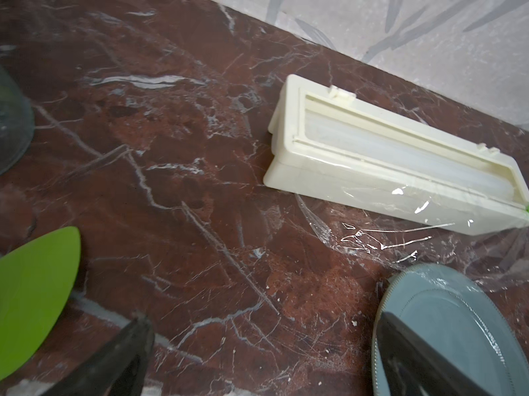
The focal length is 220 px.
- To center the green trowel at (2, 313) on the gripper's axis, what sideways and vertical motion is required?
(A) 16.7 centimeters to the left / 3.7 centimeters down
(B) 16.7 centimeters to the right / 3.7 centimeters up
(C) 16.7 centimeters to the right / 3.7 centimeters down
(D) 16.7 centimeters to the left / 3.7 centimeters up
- (A)
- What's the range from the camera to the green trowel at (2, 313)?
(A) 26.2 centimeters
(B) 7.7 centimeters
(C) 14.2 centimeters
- (C)
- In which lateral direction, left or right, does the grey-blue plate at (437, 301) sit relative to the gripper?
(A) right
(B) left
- (A)
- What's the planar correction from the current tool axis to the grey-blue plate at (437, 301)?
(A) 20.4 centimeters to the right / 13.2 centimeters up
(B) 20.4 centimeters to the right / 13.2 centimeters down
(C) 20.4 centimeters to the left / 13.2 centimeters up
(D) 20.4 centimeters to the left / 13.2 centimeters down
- (B)
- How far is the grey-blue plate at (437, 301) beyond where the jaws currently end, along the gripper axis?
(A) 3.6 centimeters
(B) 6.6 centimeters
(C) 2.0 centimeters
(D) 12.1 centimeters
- (D)
